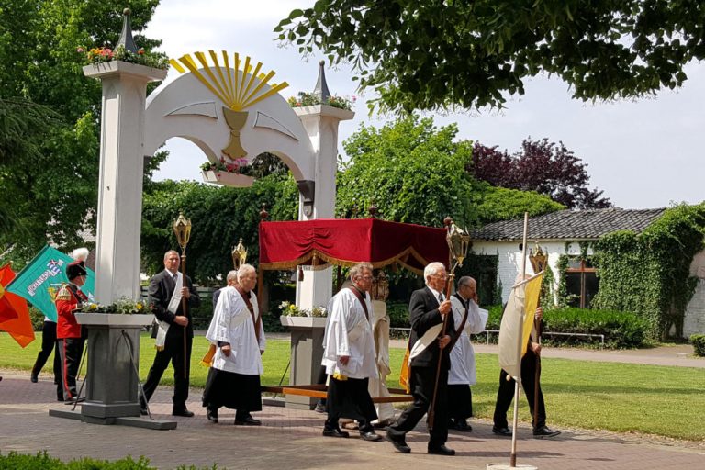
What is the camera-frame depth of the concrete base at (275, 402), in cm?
1366.4
